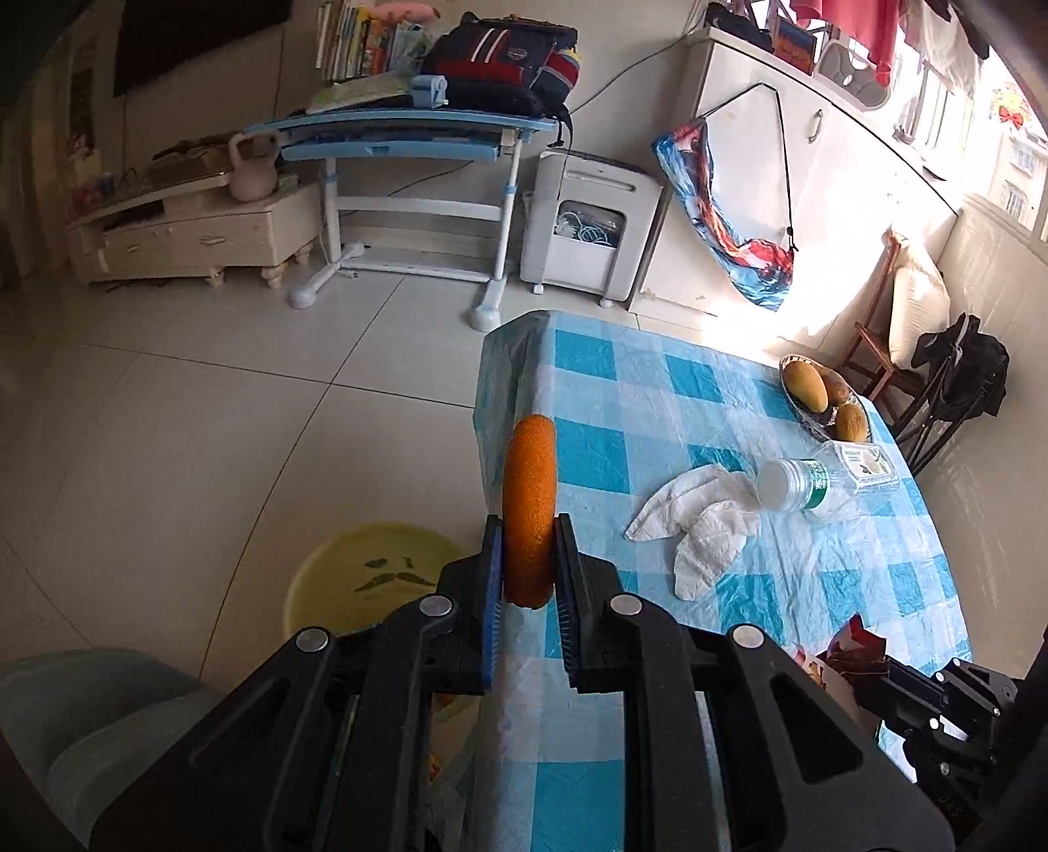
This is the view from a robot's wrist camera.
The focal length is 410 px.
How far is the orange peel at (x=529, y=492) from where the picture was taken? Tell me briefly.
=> Depth: 5 inches.
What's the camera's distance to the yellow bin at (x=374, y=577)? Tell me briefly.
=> Close to 18 inches.
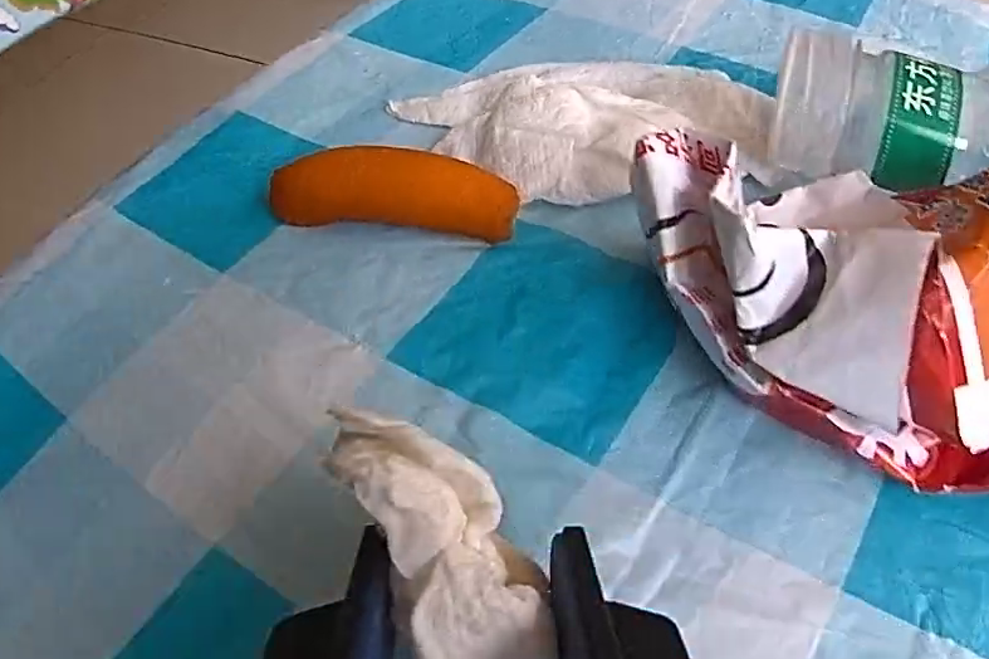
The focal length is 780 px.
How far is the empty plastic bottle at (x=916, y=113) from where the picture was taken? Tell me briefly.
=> Depth: 6 inches.
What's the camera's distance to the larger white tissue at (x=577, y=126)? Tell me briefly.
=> Close to 8 inches.
